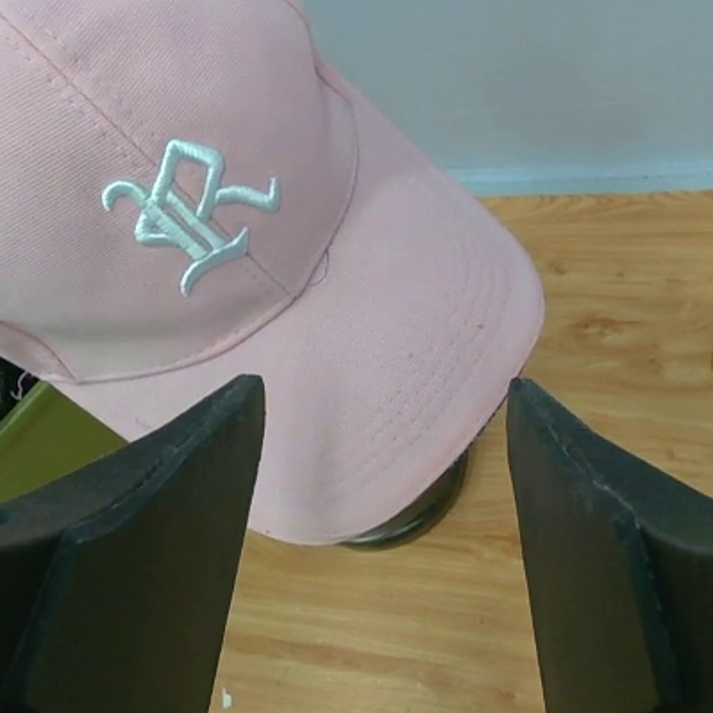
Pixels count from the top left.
How far forward is the pink hat at (x=118, y=167), measured from the fingertips along where the gripper points? Answer in a sentence.
Answer:
I'd say 7 centimeters.
If I wanted my jaws lined up with the pink hat at (x=118, y=167), how far would I slide sideways? Tell me briefly.
Answer:
About 7 centimeters to the left, I think.
